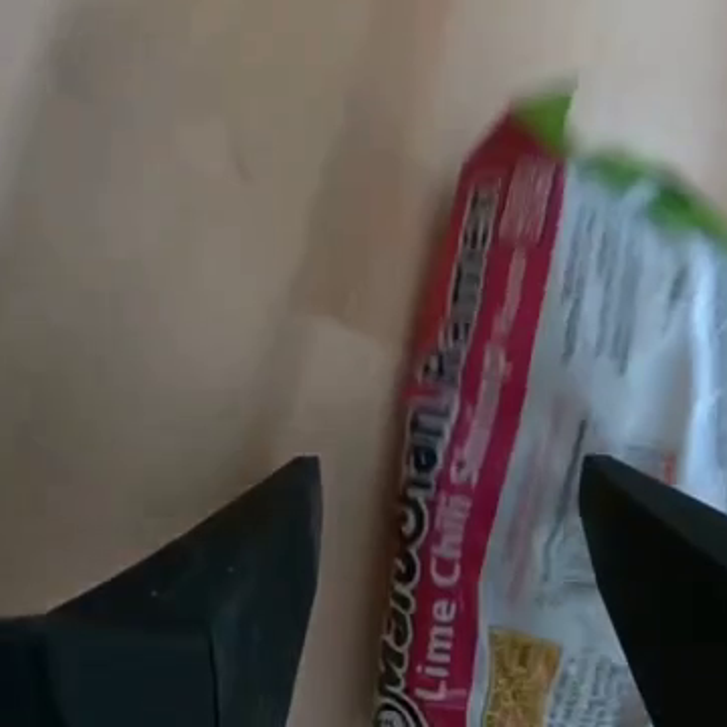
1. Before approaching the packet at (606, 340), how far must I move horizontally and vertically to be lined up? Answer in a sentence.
I'd say 0.025m to the right and 0.020m up.
